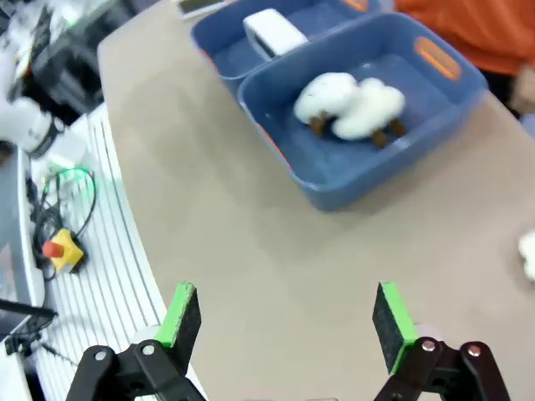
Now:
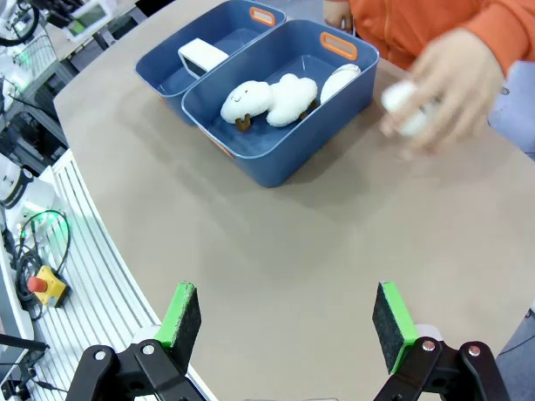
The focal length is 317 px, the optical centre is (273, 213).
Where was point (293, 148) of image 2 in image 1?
[367, 180]
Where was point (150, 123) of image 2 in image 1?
[200, 97]
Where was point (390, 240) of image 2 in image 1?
[448, 307]
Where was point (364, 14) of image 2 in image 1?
[466, 22]
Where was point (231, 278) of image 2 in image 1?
[265, 309]
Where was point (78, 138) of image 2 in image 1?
[117, 97]
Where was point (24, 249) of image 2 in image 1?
[45, 206]
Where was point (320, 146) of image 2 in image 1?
[395, 176]
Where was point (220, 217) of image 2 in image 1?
[265, 235]
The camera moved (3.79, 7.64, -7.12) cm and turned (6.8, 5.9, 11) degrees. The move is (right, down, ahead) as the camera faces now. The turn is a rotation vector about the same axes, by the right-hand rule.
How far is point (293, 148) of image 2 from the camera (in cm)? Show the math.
Same point in image 1: (367, 180)
Lens distortion: small
Corrected for the turn = (367, 180) rotated by (-6.8, -5.9, -11) degrees = (328, 204)
Shift in y = 204 - 148 = 56 px
Pixels from centre = 204 - 213 = -9 px
Depth = (focal length * move down - pixels from centre * move ahead) / shift = (317 * 7.64 - (-9) * (-7.12)) / 56 = (2421.88 - 64.08) / 56 = 2357.8 / 56 = 42.1 cm
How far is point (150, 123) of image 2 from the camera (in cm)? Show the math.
Same point in image 1: (200, 97)
Lens distortion: too large to triangulate
Depth by eye ≈ 60.1 cm
